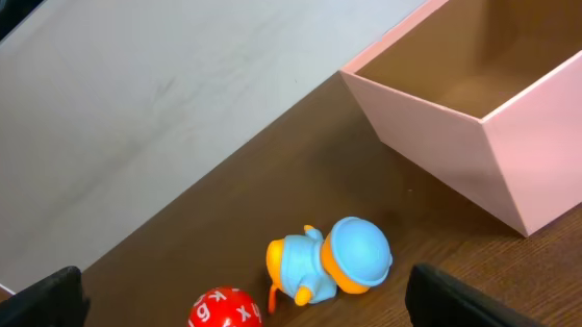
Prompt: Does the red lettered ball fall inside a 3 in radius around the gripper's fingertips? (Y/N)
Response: N.

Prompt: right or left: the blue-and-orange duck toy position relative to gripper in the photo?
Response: right

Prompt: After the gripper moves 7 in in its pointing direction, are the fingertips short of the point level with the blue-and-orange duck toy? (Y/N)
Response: N.

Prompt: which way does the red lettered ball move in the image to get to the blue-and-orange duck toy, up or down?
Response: up

